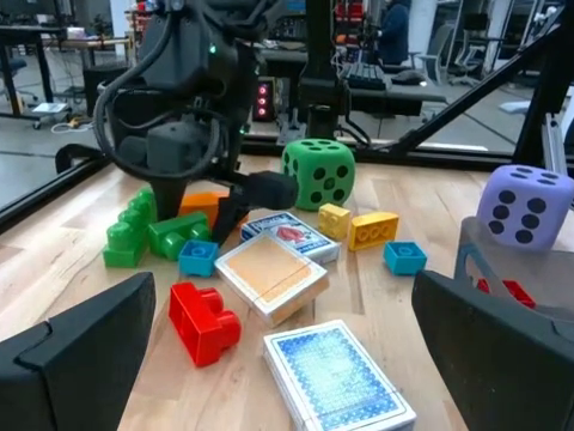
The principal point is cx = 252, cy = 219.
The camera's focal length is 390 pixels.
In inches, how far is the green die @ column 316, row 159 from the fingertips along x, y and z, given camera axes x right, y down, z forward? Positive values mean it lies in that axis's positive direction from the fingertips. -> [2.8, -3.7, 15.0]
